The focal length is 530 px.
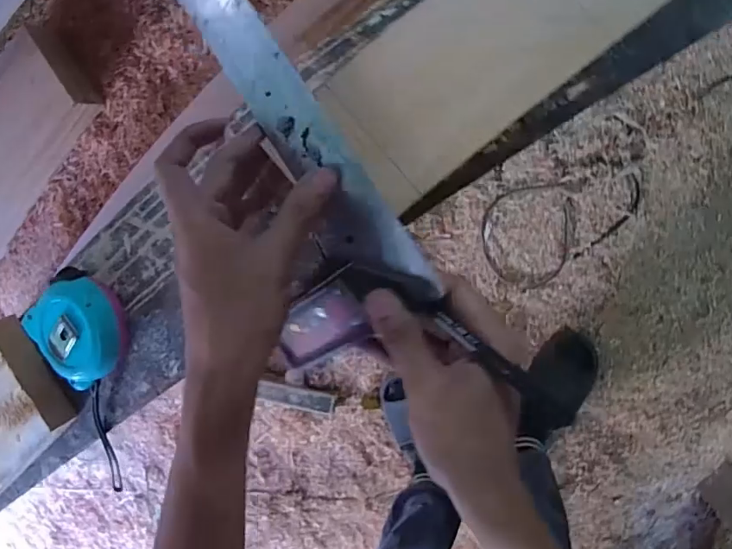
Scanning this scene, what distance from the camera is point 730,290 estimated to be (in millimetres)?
794

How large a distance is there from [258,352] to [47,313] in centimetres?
20.7

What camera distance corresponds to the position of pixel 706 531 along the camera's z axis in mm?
836

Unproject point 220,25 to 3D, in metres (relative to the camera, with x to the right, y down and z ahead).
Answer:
(-0.086, -0.147, 0.281)

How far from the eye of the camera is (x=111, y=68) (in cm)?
69.5

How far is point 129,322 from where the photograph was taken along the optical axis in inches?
14.83

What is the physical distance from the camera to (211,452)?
24.5cm

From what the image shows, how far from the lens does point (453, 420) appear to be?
0.254m

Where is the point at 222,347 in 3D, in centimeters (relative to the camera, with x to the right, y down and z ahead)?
(-6.9, 3.4, 24.6)

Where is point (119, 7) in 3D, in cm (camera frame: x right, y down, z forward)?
(-38.0, -41.4, 68.3)

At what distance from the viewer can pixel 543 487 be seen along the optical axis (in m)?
0.743

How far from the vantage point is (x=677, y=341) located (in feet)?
2.728

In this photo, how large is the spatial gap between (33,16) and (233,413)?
1013 millimetres

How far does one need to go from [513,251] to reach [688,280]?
0.327 meters

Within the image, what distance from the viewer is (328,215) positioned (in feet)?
0.941
